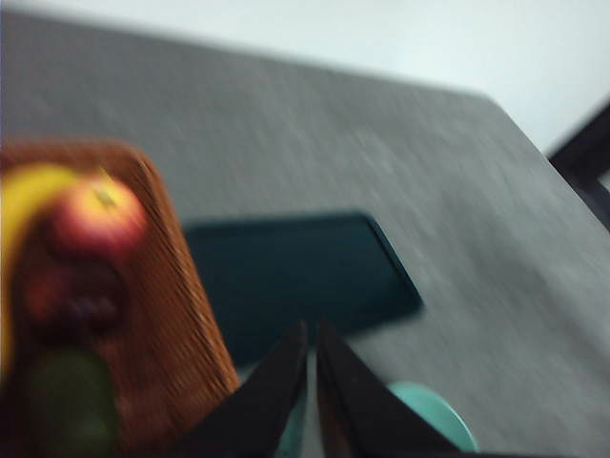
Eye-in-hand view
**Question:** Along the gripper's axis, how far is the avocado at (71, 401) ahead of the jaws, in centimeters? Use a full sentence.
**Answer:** Projected onto the approach axis, the distance from the fingertips to the avocado at (71, 401) comes to 10.9 centimeters.

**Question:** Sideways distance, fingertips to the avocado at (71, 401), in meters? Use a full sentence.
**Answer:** The sideways correction needed to align the end effector with the avocado at (71, 401) is 0.149 meters left.

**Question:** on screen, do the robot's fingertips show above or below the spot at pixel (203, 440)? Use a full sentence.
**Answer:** The robot's fingertips appear above the spot at pixel (203, 440) in the frame.

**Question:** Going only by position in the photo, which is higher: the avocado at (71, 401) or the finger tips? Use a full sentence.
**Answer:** The finger tips are higher in the photo.

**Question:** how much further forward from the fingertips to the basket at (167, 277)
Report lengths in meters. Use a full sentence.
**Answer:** The remaining forward travel before the fingers are even with the basket at (167, 277) is 0.223 meters.

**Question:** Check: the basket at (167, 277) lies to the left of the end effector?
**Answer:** Yes

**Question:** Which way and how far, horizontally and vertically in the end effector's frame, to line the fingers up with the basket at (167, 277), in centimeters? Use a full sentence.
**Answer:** To line the gripper up with the basket at (167, 277) in its own frame, it should move 12.3 centimeters left and 9.5 centimeters down.

